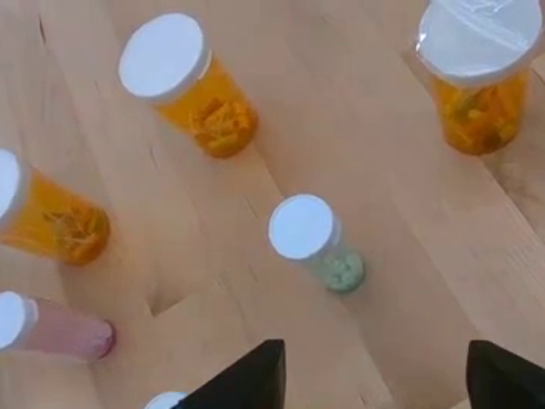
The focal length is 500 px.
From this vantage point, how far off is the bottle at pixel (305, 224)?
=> 188 mm
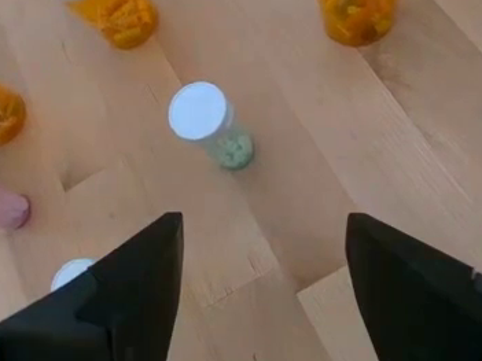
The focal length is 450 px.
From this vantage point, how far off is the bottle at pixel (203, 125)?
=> 186 mm
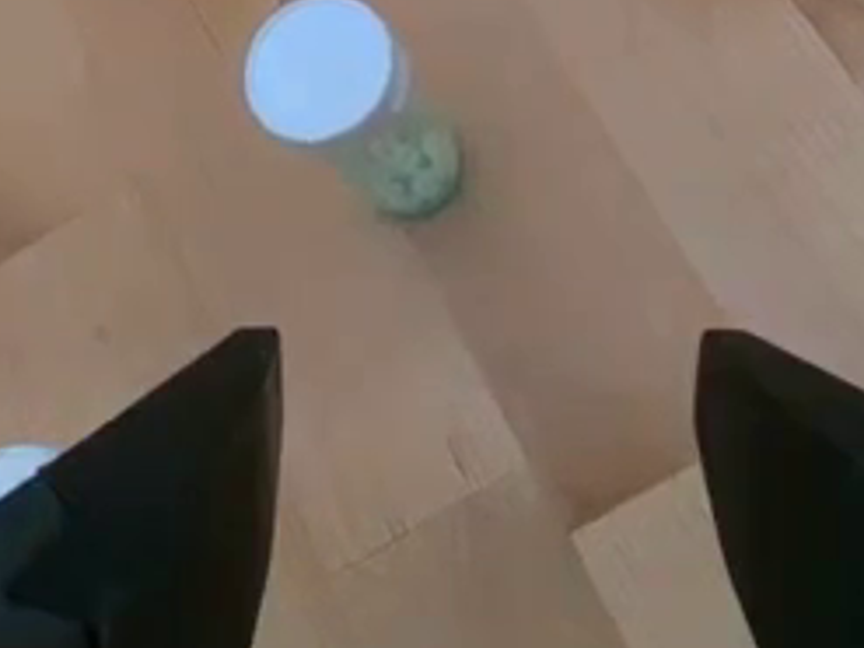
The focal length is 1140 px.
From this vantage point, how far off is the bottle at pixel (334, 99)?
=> 186 mm
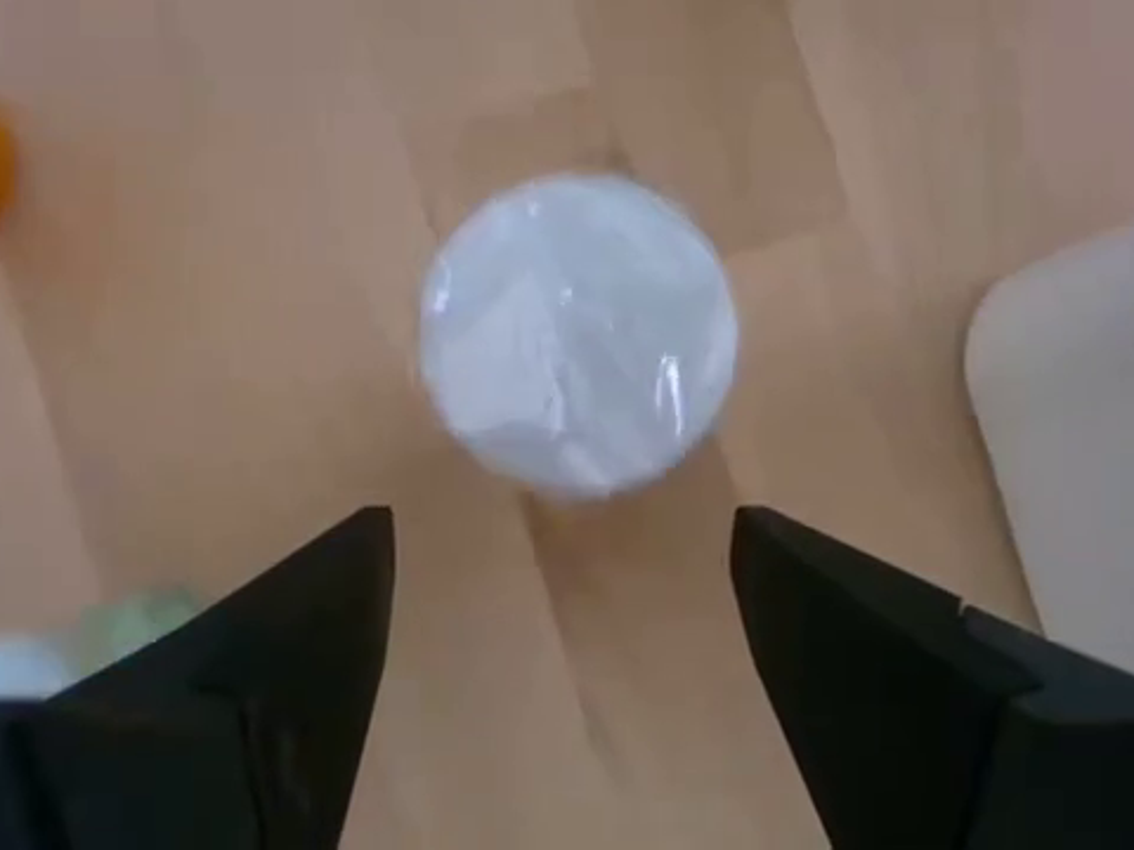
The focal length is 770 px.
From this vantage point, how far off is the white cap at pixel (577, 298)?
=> 107 mm
